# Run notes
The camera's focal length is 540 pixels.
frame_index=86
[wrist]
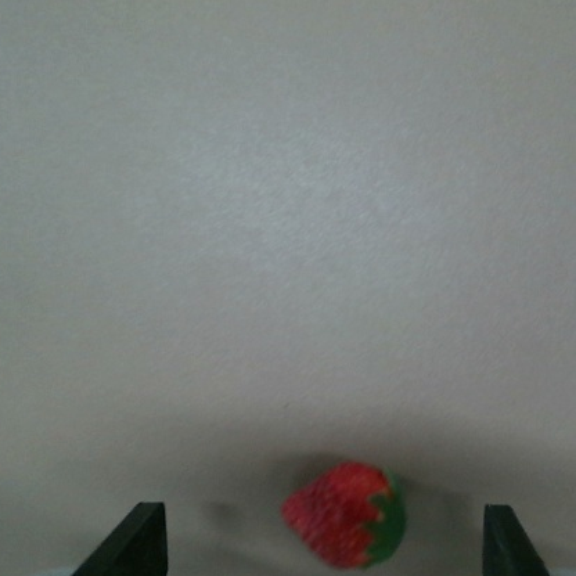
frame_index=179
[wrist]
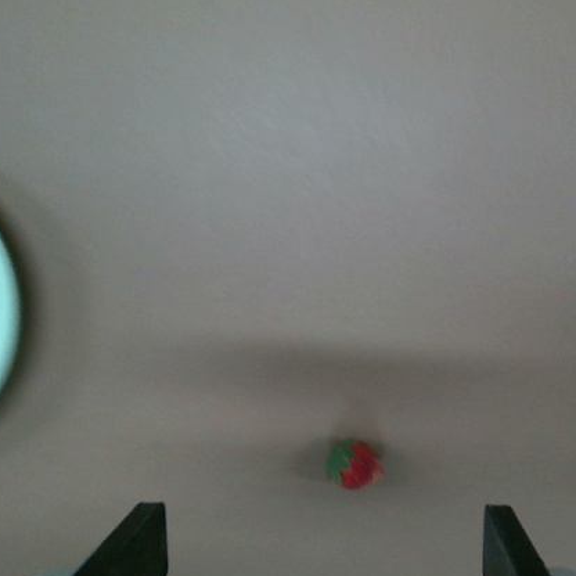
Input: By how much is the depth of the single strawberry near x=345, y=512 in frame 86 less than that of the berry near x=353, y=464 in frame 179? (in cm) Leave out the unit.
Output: 17.2
